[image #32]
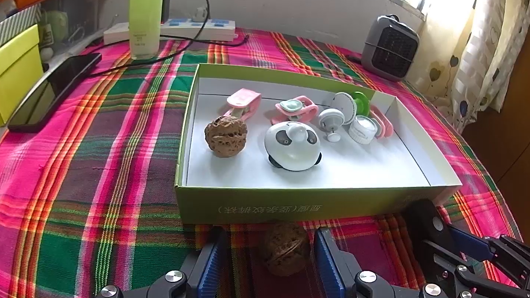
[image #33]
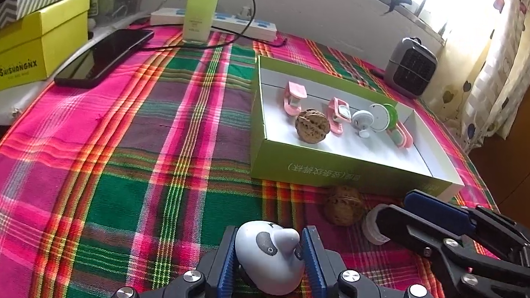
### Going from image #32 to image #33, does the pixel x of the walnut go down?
no

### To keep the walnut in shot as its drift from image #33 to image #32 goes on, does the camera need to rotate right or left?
left

